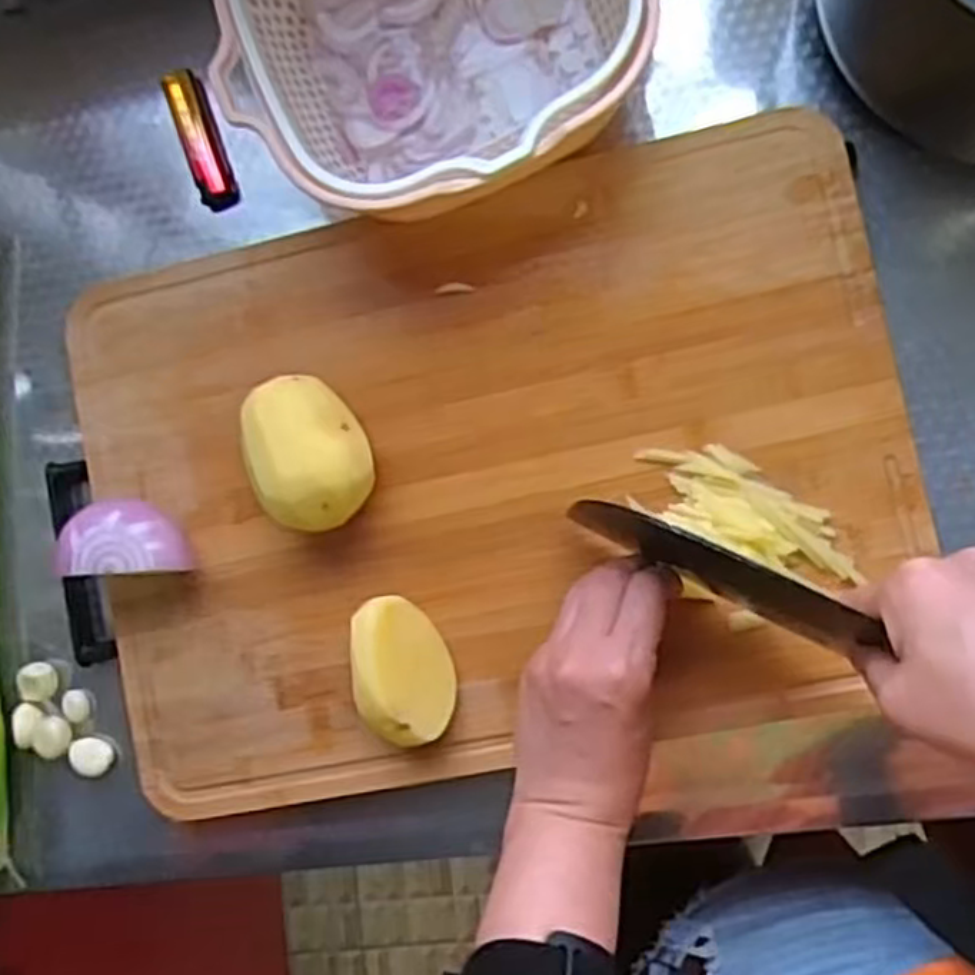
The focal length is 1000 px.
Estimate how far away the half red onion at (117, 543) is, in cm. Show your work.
Opposite edges: (56, 551), (189, 545)
Physical size ≈ 7.3 cm
Size in pixels = √((189 − 56)² + (551 − 545)²) = 133 px
Distance = focal length × physical size / size in pixels = 1000 × 7.3 / 133 = 54.9 cm
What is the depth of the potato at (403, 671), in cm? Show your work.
Opposite edges: (403, 597), (403, 748)
Physical size ≈ 8.0 cm
Size in pixels = 748 − 597 = 151 px
Distance = focal length × physical size / size in pixels = 1000 × 8.0 / 151 = 53.0 cm
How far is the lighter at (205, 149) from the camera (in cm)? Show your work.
Opposite edges: (176, 70), (225, 210)
Physical size ≈ 8.8 cm
Size in pixels = √((225 − 176)² + (210 − 70)²) = 148 px
Distance = focal length × physical size / size in pixels = 1000 × 8.8 / 148 = 59.5 cm
